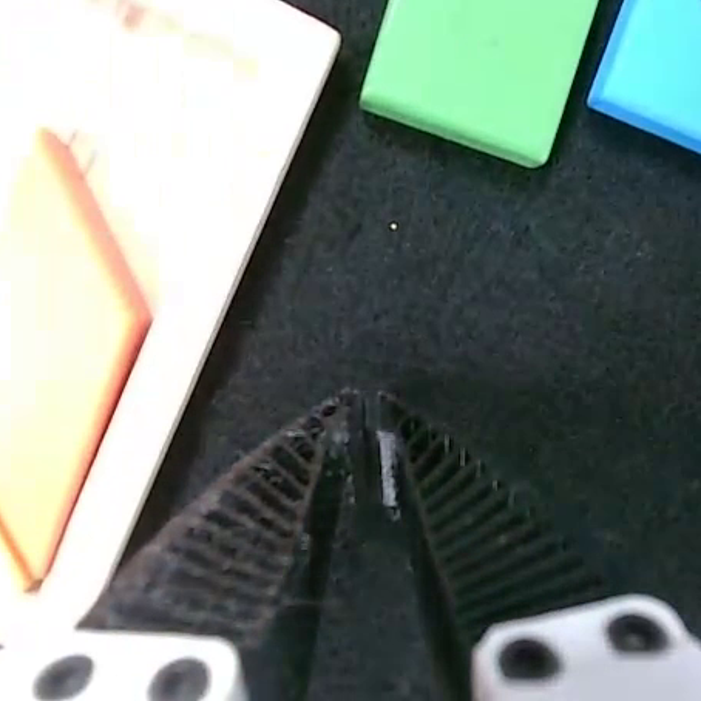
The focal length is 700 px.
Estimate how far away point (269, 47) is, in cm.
12.2
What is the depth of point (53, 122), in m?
0.122
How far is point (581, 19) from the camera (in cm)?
12.7
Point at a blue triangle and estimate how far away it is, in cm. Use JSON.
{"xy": [663, 79], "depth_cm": 13.0}
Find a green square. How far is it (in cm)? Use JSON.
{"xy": [480, 44], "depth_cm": 12.5}
